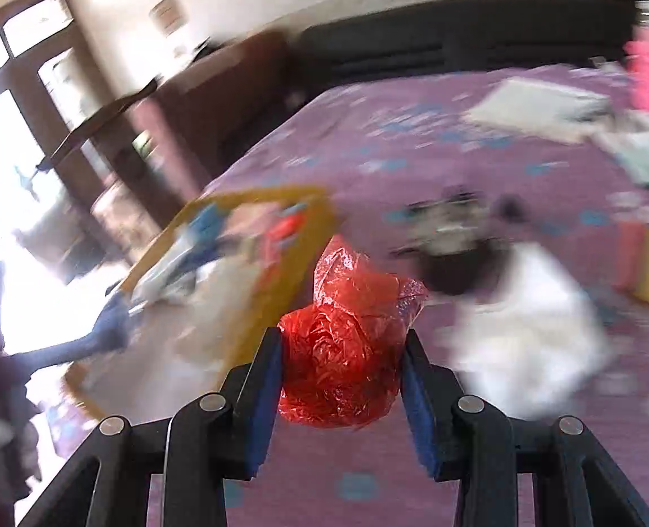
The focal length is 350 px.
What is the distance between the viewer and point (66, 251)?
2.53m

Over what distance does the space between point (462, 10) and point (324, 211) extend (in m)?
1.36

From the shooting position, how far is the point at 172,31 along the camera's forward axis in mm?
1974

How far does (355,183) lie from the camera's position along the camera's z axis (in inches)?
16.69

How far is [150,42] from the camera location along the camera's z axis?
2118 mm

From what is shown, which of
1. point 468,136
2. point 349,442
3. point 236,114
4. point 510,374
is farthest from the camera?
point 236,114

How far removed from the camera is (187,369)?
30.3 cm

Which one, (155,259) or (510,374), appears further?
(155,259)

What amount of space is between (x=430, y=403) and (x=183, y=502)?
0.197 ft

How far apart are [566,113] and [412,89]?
324mm

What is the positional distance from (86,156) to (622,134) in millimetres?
3206

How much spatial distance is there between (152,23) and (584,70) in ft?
9.27

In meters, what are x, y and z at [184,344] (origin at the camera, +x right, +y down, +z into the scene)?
(-0.125, 0.073, 0.287)

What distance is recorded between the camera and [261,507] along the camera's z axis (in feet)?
0.63

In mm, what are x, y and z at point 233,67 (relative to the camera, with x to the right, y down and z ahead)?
(-453, -946, 1438)

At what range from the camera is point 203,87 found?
4.356 feet

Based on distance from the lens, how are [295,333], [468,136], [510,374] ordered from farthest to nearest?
[468,136]
[510,374]
[295,333]

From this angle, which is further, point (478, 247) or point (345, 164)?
point (345, 164)

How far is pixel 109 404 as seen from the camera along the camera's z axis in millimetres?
297

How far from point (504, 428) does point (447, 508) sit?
0.476 feet

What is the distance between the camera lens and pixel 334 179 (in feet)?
1.49

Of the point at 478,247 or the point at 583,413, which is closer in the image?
the point at 583,413

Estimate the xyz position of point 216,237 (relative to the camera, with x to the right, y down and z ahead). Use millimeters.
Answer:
(-134, -31, 415)
